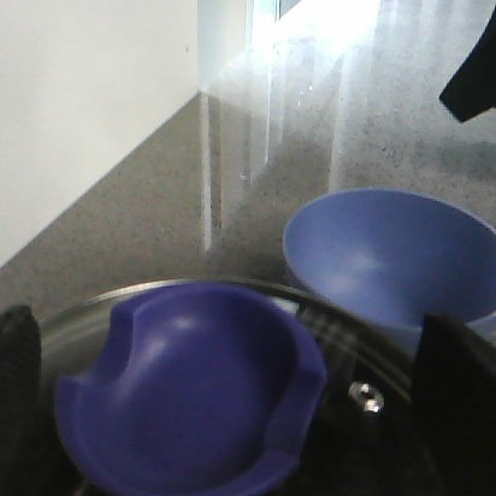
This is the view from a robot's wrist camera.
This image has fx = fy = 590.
How much more must the gripper move forward for its fingers to be level with the lighter blue bowl seen at (395,255)?
1) 7 inches 2) 21 inches 3) 12 inches
3)
From the jaws, how far left or right is the lighter blue bowl seen at (395,255)?
1) right: 5 inches 2) left: 5 inches
1)
